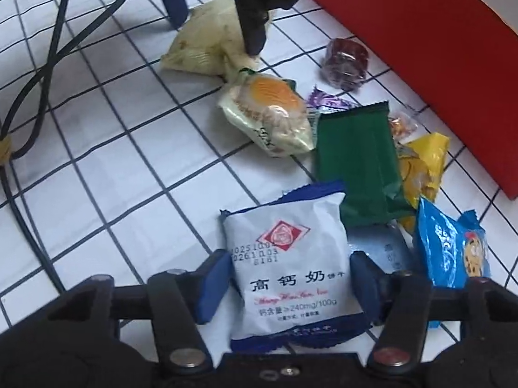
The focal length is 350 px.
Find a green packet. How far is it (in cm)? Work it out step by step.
Position in the image: (357, 152)
Edges: (316, 177), (397, 158)
Size in the image = √((397 - 316)² + (177 - 158)²) = 83 px
True size ≈ 4.8 cm
Depth = focal length · true size / size in the image = 350 · 4.8 / 83 = 20.2 cm
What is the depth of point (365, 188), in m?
0.183
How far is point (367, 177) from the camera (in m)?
0.187
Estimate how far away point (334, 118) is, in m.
0.221
